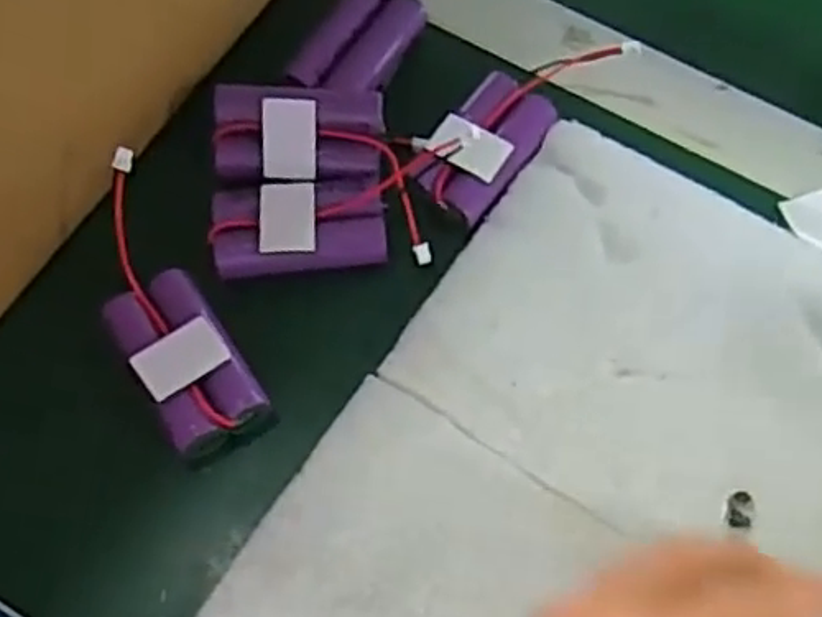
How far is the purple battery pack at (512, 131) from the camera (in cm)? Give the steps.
Edges: (535, 93), (442, 208)
Physical span ≈ 6.0 cm
Span in the image = √((535 - 442)² + (208 - 93)²) = 148 px
Focal length ≈ 960 px
Distance = focal length × physical span / span in the image = 960 × 6.0 / 148 = 38.9 cm
